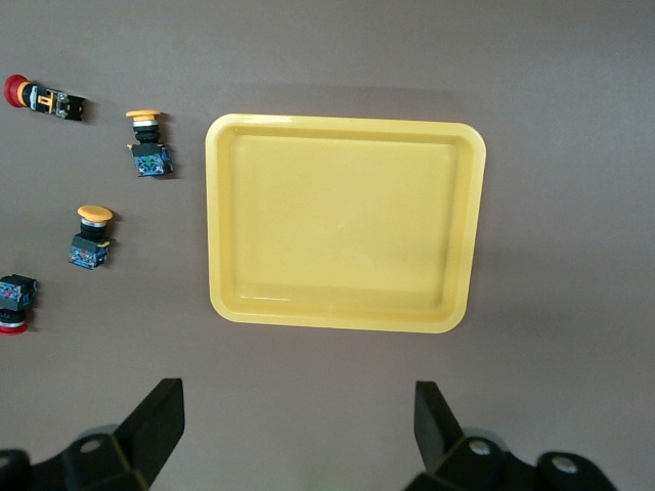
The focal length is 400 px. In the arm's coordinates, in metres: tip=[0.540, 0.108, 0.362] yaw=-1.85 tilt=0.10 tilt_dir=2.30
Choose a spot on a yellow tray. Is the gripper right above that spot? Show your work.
Yellow tray: at (344, 220)
Where the gripper would land: (334, 235)
Offset right in the picture ~ 0.013 m
Offset up in the picture ~ 0.020 m
Picture right, in the arm's axes = (cos(yaw), sin(yaw)) = (cos(-1.85), sin(-1.85)) = (-0.276, -0.961)
Picture up, in the arm's axes = (-sin(yaw), cos(yaw)) = (0.961, -0.276)
Move = offset right * picture right + offset up * picture up = 0.013 * (-0.276, -0.961) + 0.020 * (0.961, -0.276) = (0.016, -0.018) m
Goal = tip + move = (0.540, 0.108) + (0.016, -0.018) = (0.556, 0.090) m
Distance to move = sqrt(0.016**2 + (-0.018)**2) = 0.024 m
Lined up (within 0.02 m)? 0.024 >= 0.02, so no
